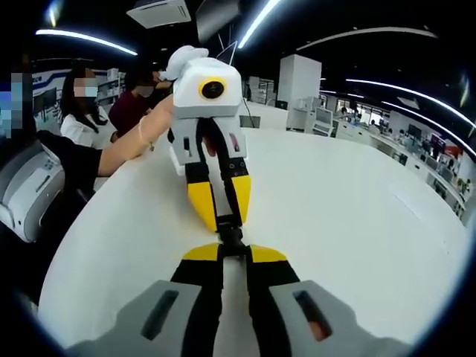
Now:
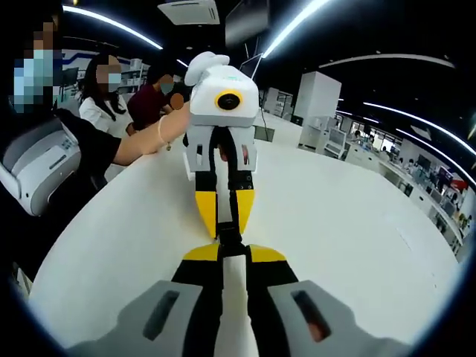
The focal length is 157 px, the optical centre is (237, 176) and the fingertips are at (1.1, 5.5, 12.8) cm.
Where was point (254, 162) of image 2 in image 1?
[245, 149]
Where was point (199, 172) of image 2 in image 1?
[189, 164]
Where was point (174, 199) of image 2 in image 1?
[164, 198]
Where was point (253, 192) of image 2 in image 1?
[249, 177]
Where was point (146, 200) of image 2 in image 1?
[137, 203]
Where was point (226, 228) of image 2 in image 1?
[224, 222]
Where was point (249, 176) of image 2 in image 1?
[242, 163]
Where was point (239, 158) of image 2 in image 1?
[229, 146]
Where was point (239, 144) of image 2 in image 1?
[227, 133]
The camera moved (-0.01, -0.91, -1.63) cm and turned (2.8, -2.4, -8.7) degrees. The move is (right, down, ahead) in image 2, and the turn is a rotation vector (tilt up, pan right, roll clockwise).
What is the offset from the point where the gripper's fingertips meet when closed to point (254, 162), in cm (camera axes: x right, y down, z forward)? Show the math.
Match in image 1: (245, 149)
Lens distortion: small
With the camera's turn undone = (245, 149) rotated by (-2.8, 2.4, 8.7) degrees = (255, 159)
Shift in y = 159 - 162 = -3 px, too small to triangulate
Estimated depth ~ 17.5 cm
Right of the camera = (x - centre x) * depth / focal length = (254 - 237) * 17.5 / 157 = 1.9 cm
Down from the camera = (y - centre y) * depth / focal length = (162 - 176) * 17.5 / 157 = -1.6 cm
Offset = (right, down, depth) - fingertips = (1.9, -1.6, 17.5) - (1.1, 5.5, 12.8) = (0.8, -7.1, 4.7) cm
Between the fingers? no
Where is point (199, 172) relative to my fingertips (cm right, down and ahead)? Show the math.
Match in image 1: (189, 164)
Lens distortion: small
With the camera's turn undone = (189, 164) rotated by (-2.8, 2.4, 8.7) degrees = (198, 165)
Shift in y = 165 - 172 = -7 px, too small to triangulate
Estimated depth ~ 15.7 cm
Right of the camera = (x - centre x) * depth / focal length = (199 - 237) * 15.7 / 157 = -3.8 cm
Down from the camera = (y - centre y) * depth / focal length = (172 - 176) * 15.7 / 157 = -0.4 cm
Offset = (right, down, depth) - fingertips = (-3.8, -0.4, 15.7) - (1.1, 5.5, 12.8) = (-4.9, -5.9, 2.9) cm
Between the fingers? no
